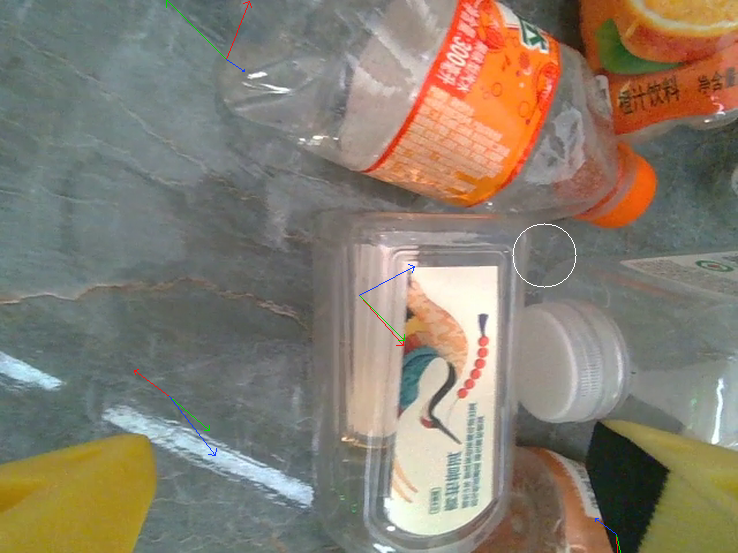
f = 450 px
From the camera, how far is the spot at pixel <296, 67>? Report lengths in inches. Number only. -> 4.1
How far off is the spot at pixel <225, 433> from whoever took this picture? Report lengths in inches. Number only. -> 6.5
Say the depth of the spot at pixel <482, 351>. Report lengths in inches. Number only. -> 4.9
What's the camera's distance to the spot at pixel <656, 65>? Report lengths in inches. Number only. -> 5.6
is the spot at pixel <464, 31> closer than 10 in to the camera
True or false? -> True
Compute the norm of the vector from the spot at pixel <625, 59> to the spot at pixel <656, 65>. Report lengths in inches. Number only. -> 0.4
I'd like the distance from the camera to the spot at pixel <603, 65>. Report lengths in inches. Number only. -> 6.1
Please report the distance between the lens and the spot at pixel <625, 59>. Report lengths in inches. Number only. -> 5.8
